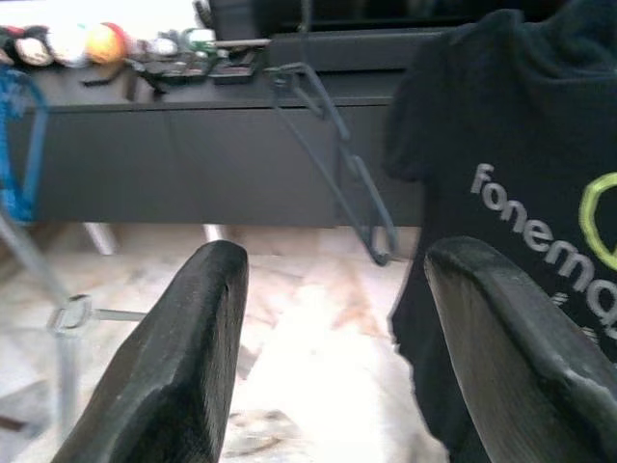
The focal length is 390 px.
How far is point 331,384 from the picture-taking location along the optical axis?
3.054 ft

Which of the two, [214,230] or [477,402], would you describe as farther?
[214,230]

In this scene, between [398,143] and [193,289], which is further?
[398,143]

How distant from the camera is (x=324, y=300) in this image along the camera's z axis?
1122 millimetres

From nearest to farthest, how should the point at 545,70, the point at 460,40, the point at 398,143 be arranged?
the point at 545,70
the point at 460,40
the point at 398,143

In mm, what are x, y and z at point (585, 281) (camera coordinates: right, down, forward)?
(228, 42, 323)

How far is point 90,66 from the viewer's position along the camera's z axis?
44.68 inches

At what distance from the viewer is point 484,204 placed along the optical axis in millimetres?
416

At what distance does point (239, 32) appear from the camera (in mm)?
1020

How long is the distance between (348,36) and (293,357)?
0.779m

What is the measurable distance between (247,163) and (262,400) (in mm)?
558

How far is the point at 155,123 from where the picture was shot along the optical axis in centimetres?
90.3

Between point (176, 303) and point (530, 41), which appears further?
point (530, 41)

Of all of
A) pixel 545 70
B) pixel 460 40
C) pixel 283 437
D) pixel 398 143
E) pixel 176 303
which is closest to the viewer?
pixel 176 303

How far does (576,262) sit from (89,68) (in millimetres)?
1273

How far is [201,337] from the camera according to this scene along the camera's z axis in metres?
0.062

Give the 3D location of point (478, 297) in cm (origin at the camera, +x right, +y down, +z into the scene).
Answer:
(3.2, 1.3, 7.4)

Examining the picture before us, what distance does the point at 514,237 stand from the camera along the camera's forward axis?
38.4 centimetres

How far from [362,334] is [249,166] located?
0.518 metres

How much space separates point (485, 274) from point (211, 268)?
53mm

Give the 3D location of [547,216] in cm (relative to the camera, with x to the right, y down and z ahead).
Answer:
(20.9, -1.2, 34.5)

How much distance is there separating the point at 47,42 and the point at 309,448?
127.5 cm

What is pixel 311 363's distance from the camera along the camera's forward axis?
975 millimetres
